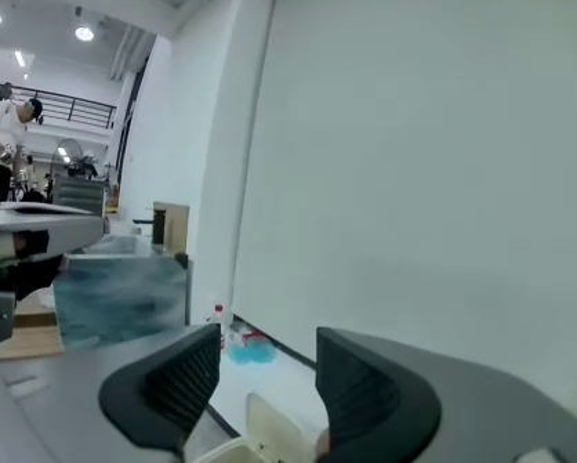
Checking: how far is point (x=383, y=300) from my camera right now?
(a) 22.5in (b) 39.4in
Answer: (a)
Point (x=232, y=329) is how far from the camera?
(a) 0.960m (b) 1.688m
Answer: (a)
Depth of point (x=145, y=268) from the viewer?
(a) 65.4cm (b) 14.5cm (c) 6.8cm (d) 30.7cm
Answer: (a)
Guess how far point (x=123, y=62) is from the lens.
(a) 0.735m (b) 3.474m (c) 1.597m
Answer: (b)
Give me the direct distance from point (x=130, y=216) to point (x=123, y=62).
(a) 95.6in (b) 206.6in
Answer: (b)
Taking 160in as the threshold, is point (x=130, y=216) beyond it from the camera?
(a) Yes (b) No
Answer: (b)
